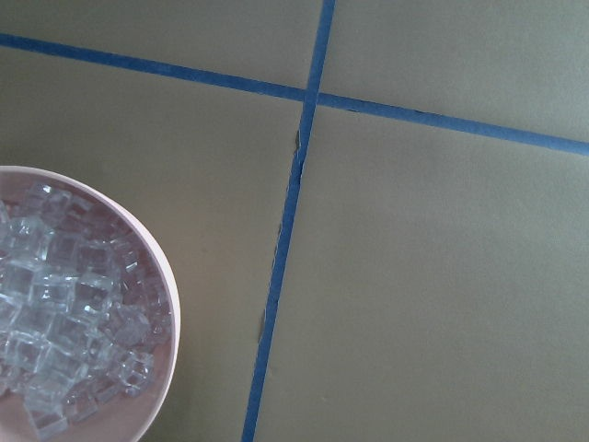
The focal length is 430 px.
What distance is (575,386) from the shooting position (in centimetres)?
36.2

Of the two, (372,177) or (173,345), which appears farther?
(372,177)

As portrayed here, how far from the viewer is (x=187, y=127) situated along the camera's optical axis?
0.35m

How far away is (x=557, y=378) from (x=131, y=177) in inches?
15.62

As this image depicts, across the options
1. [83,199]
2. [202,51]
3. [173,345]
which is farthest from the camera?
[202,51]

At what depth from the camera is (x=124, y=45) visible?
1.132ft

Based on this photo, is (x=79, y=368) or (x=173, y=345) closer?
(x=173, y=345)

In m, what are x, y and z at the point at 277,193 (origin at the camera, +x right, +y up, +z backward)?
(-0.015, 0.021, -0.351)

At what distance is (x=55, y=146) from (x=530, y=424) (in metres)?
0.46

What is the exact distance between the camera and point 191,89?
347mm

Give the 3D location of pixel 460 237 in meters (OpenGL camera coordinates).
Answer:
(0.137, -0.015, -0.355)

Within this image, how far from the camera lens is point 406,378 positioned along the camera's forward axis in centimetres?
36.0

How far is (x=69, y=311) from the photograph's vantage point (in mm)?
294

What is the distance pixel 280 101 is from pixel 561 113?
23.3 cm

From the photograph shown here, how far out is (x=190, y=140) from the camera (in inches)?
13.72

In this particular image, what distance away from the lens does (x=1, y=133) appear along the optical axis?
34.7cm

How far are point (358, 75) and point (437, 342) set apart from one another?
23.1 cm

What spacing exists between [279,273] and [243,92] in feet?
0.50

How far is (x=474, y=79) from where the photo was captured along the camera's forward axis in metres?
0.35

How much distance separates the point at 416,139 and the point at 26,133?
320 millimetres

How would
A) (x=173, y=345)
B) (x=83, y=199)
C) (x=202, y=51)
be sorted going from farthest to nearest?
(x=202, y=51) → (x=83, y=199) → (x=173, y=345)

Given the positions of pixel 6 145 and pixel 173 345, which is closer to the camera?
pixel 173 345

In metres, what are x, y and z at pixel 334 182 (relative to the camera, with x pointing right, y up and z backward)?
(0.032, 0.030, -0.351)
